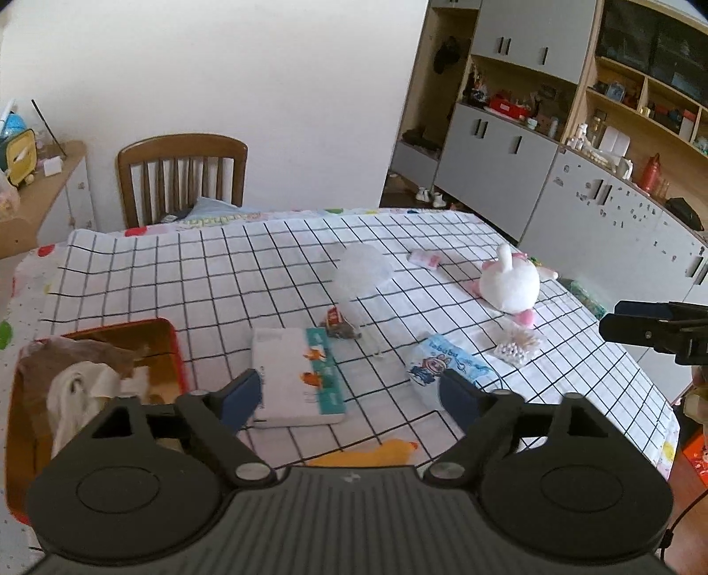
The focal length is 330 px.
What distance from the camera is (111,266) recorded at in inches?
15.76

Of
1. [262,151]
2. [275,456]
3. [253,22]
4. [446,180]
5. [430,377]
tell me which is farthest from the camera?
[446,180]

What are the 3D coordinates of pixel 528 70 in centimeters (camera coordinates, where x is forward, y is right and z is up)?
(175.5, 130.0, 164.0)

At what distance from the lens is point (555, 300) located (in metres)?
0.566

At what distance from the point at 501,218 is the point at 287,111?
1.815 m

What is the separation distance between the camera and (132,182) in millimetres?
886

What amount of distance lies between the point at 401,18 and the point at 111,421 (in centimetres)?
151.3

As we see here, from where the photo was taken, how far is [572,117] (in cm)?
156.9

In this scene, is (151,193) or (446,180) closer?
(151,193)

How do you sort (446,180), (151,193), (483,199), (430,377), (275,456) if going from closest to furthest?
(275,456)
(430,377)
(151,193)
(483,199)
(446,180)

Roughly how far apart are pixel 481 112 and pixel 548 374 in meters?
2.432

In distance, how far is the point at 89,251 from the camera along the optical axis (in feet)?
1.288

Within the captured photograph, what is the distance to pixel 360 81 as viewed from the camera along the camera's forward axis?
3.702 ft

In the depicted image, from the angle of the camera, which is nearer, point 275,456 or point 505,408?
point 505,408

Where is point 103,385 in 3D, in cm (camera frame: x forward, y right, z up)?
(21.1, -20.5, -7.5)

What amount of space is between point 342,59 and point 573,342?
1200 millimetres

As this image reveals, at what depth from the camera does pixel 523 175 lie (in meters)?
2.004

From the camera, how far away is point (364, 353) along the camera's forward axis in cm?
38.2

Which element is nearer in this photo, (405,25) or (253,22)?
(253,22)

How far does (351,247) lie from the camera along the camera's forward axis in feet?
1.678

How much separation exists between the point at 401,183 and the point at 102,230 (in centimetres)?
257.8

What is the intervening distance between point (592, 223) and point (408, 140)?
1.941 metres

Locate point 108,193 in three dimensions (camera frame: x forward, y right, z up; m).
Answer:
(0.904, -0.860, 0.361)
